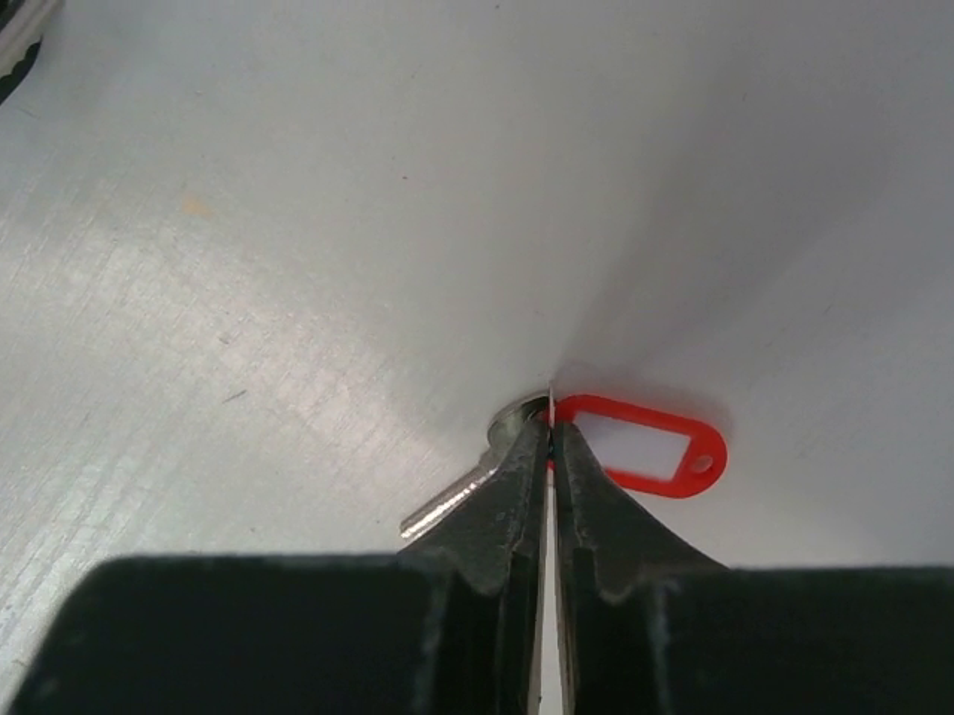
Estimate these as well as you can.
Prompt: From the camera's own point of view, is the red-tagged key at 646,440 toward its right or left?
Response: Right

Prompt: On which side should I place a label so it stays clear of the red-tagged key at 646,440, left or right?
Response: Left

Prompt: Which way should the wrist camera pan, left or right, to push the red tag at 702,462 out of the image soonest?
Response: Left

